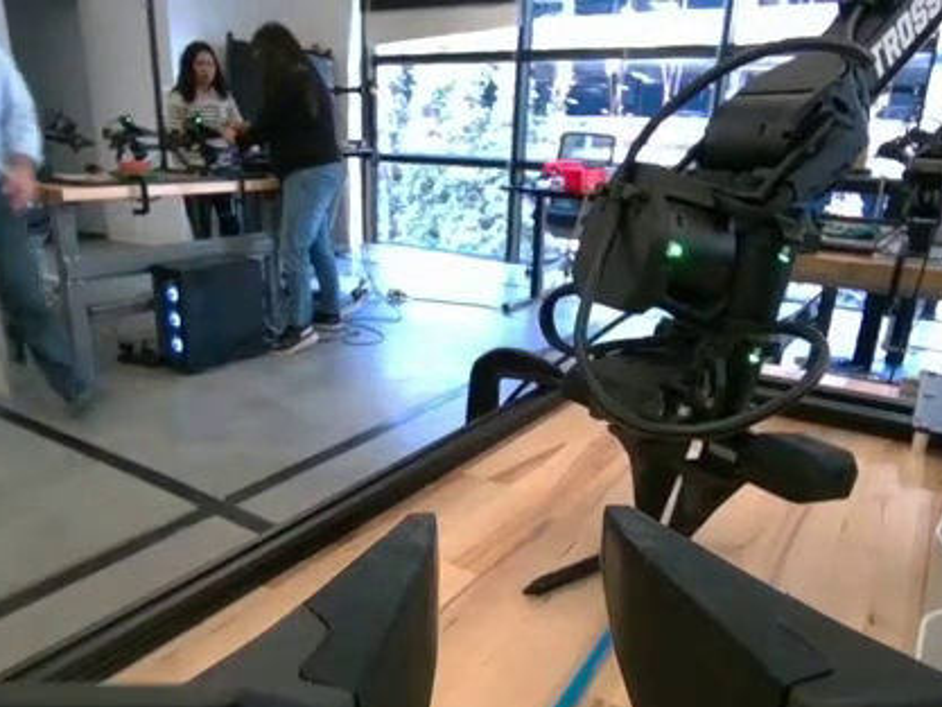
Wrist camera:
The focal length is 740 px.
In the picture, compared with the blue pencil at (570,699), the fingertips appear higher.
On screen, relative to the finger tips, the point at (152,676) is lower.
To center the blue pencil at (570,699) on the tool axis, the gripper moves 4.6 centimetres to the right and 18.7 centimetres down.
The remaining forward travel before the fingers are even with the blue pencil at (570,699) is 18.1 centimetres.
